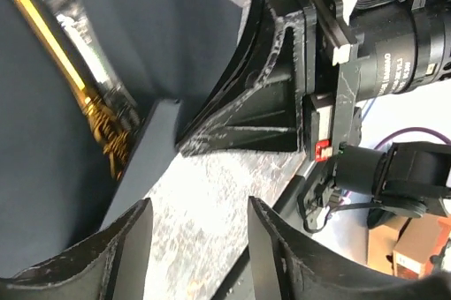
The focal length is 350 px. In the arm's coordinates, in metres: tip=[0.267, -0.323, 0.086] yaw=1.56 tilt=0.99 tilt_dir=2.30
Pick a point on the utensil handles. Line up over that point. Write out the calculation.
Utensil handles: pixel (49, 33)
Going straight down, the gripper lands at: (96, 170)
Gap right in the picture ≈ -0.022 m
Gap up in the picture ≈ 0.074 m
Picture right, in the arm's axes = (cos(yaw), sin(yaw)) = (cos(1.56), sin(1.56)) = (0.011, 1.000)
Picture up, in the arm's axes = (-sin(yaw), cos(yaw)) = (-1.000, 0.011)
Move = gap right × picture right + gap up × picture up = -0.022 × (0.011, 1.000) + 0.074 × (-1.000, 0.011) = (-0.074, -0.021) m
Target = tip + move = (0.267, -0.323) + (-0.074, -0.021) = (0.193, -0.344) m
Distance to move = √((-0.074)² + (-0.021)²) = 0.077 m
Lined up before the move (within 0.02 m)? 0.077 ≥ 0.02, so no
